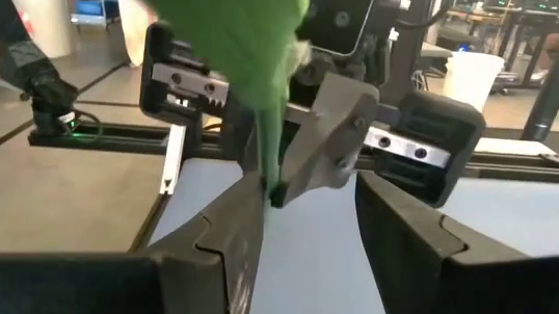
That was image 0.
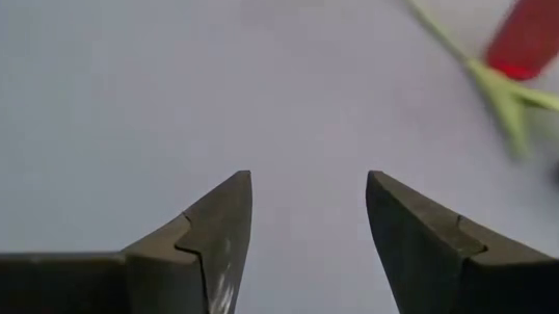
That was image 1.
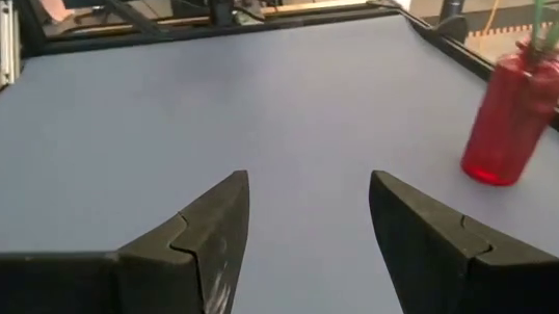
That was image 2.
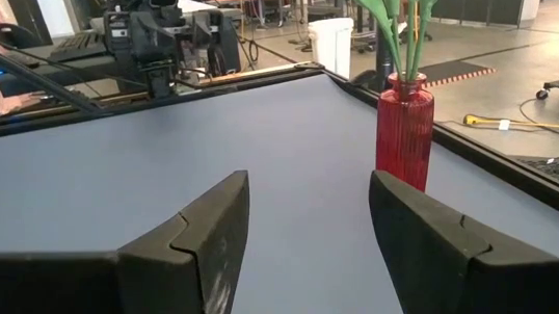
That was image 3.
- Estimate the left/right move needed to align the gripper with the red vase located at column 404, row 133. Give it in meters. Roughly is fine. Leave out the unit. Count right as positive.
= +0.11
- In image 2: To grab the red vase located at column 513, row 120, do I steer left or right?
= right
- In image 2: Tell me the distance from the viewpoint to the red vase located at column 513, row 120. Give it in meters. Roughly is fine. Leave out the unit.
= 0.28
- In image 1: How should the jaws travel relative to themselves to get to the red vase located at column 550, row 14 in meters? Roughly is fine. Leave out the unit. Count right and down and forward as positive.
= +0.19, -0.05, +0.16
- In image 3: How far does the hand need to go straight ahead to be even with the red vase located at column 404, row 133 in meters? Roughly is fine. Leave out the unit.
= 0.20
